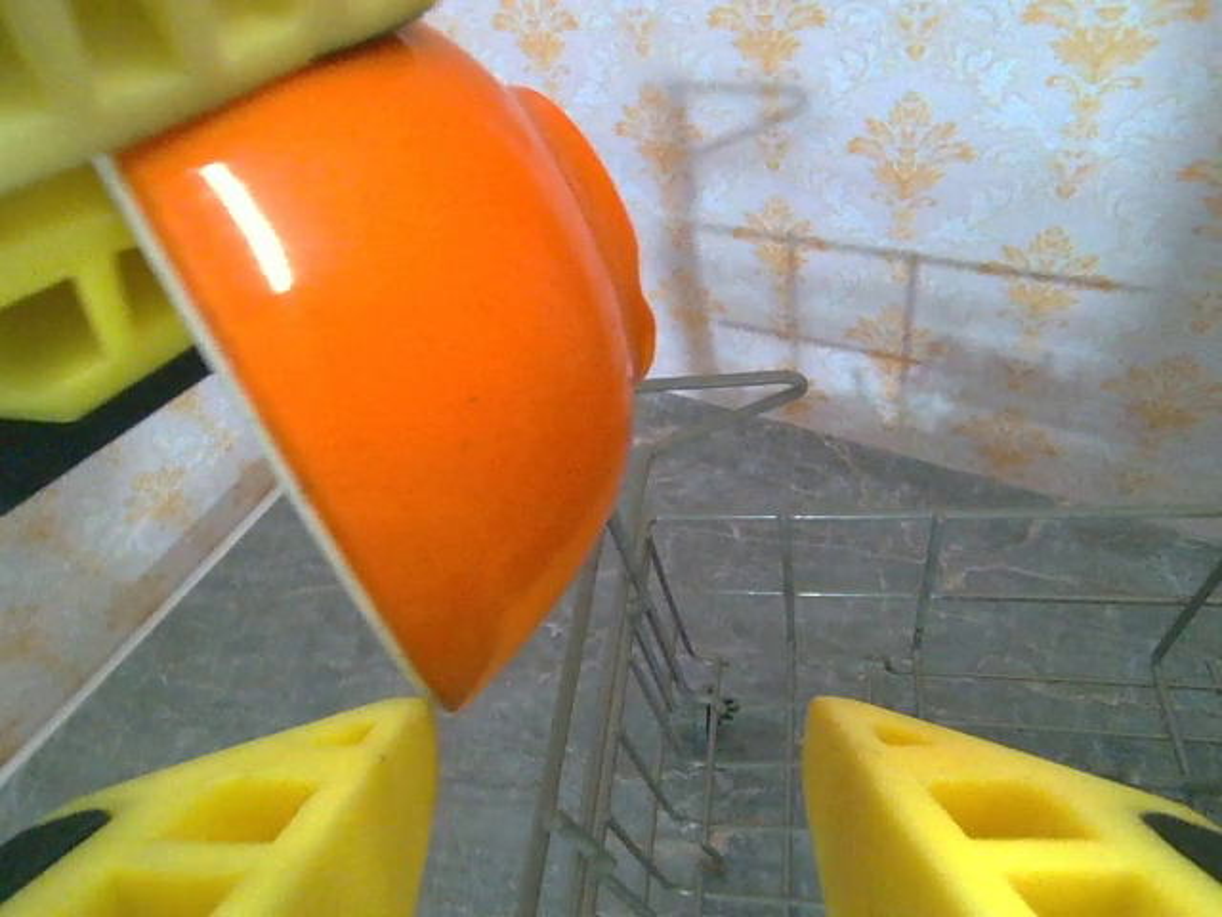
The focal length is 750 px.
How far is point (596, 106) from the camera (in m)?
0.441
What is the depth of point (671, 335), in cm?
55.8
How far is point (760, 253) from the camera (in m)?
0.458
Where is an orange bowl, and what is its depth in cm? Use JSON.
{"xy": [392, 239], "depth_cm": 7.1}
